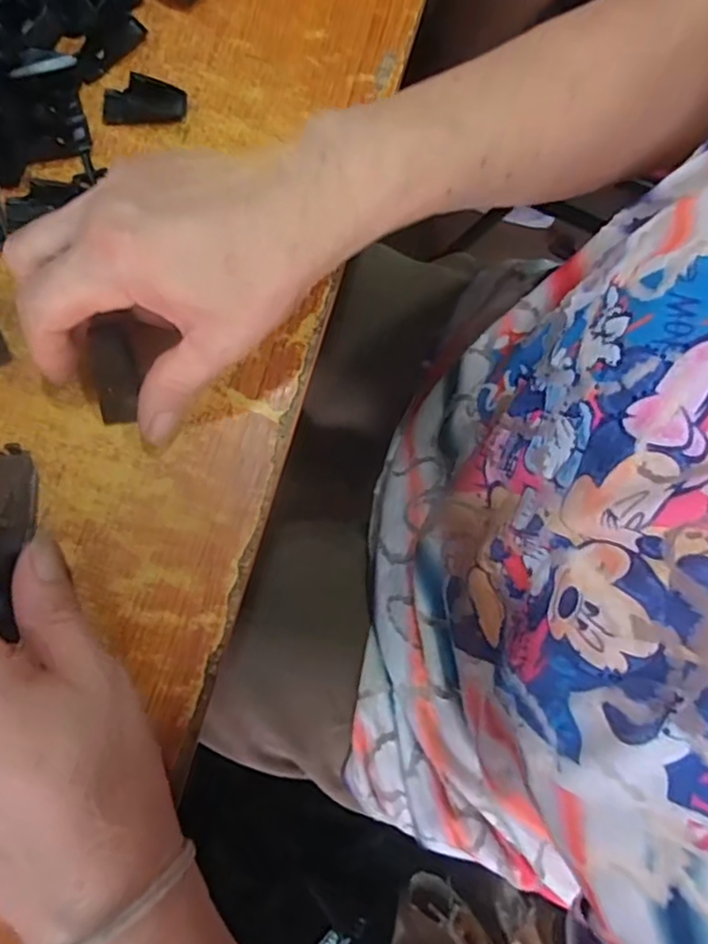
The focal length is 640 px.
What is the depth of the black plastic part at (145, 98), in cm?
32.0
